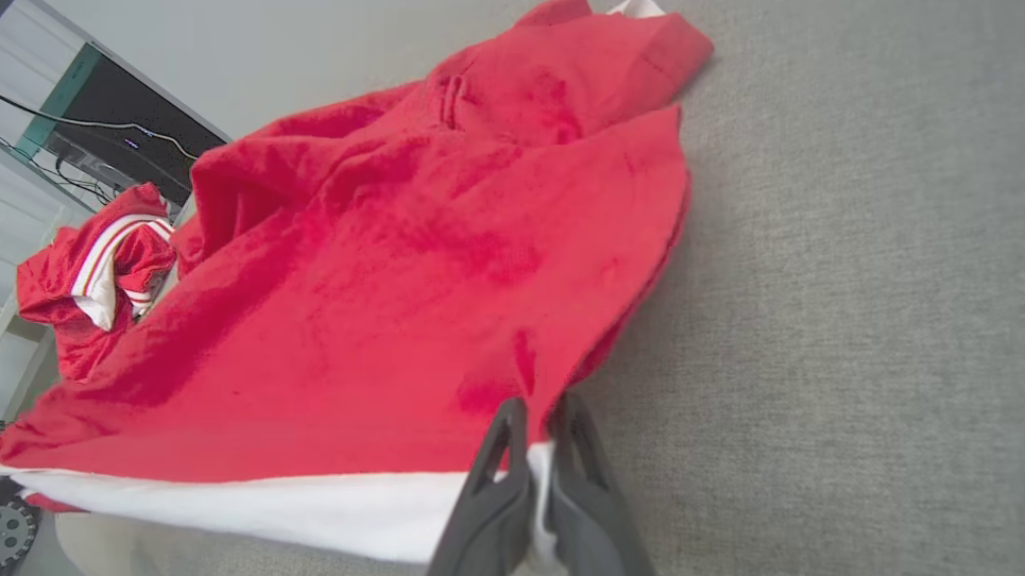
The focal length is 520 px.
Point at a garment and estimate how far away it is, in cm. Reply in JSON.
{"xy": [87, 282], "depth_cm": 45.9}
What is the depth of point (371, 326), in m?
0.210
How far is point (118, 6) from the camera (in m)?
0.770
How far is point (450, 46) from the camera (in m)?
0.329
